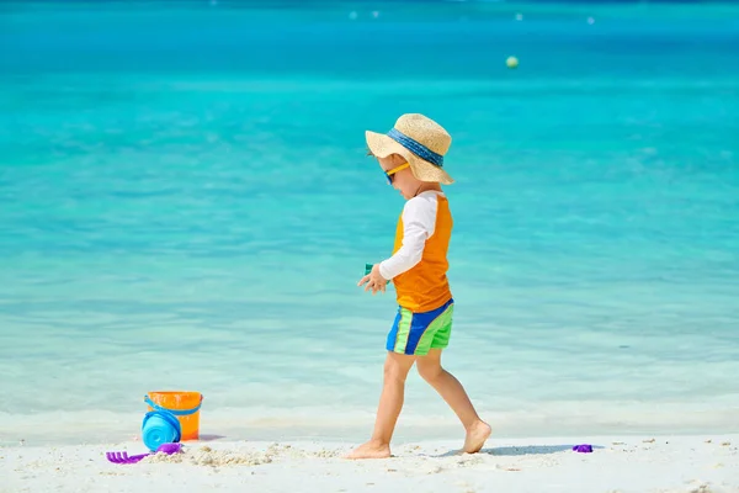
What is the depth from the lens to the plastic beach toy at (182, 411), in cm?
1026.6
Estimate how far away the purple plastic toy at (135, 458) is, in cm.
935.9
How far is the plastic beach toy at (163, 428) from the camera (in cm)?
994.5
